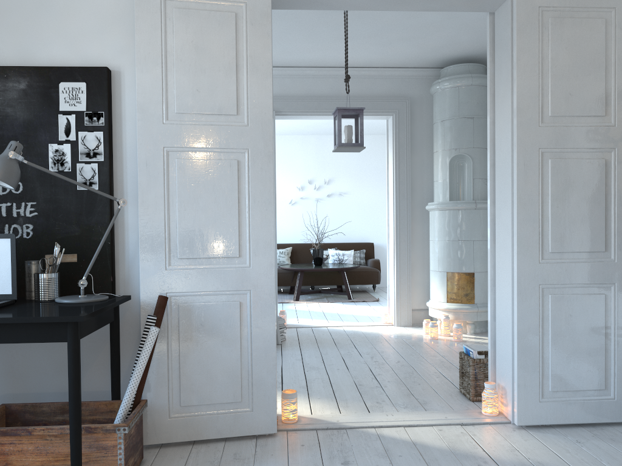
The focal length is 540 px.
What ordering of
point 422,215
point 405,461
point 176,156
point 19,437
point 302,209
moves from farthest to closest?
point 302,209 → point 422,215 → point 176,156 → point 405,461 → point 19,437

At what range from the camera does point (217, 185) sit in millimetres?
2699

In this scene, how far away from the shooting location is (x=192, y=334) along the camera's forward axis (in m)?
2.69

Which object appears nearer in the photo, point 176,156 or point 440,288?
point 176,156

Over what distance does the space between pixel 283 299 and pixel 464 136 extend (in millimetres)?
3970

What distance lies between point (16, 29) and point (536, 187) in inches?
110

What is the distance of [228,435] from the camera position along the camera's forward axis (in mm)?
2737

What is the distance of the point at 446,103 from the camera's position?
5482mm

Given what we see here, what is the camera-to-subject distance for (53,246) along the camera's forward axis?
2716 mm

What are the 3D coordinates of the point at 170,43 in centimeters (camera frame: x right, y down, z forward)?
(-69, -98, 264)

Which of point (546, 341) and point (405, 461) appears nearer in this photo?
point (405, 461)

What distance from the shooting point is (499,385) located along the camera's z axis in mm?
3105

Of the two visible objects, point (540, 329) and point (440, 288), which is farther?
point (440, 288)

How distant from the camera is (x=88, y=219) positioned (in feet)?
8.93

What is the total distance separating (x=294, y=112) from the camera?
580cm

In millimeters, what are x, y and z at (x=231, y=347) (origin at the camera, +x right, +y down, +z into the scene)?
(-405, 530, 2731)

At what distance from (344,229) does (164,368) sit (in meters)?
7.42

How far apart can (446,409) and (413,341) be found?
6.37 ft

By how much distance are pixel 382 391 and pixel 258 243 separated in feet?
4.84

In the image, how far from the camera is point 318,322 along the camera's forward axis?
625 cm

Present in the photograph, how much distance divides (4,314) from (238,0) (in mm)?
1814

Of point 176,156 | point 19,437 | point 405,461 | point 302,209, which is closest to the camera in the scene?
point 19,437

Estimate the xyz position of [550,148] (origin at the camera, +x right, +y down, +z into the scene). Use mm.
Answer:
(1261, -495, 2834)
